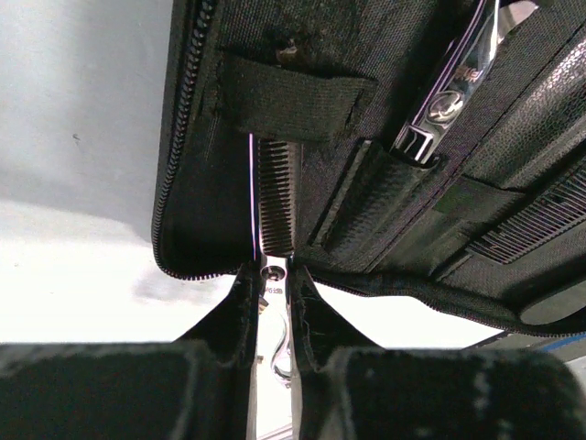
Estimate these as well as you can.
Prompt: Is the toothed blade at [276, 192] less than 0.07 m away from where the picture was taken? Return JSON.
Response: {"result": false}

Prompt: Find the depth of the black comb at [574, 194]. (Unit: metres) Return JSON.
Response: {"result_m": 0.130}

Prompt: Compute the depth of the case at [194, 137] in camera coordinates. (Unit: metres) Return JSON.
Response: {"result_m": 0.103}

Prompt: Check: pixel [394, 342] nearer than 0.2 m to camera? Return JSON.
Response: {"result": false}

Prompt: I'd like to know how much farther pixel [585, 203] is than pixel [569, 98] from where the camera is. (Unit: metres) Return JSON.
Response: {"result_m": 0.029}

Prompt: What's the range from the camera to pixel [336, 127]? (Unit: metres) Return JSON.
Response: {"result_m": 0.099}

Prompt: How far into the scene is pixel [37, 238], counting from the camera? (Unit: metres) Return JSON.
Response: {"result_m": 0.140}

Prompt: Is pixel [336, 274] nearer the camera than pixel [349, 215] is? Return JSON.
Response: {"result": false}

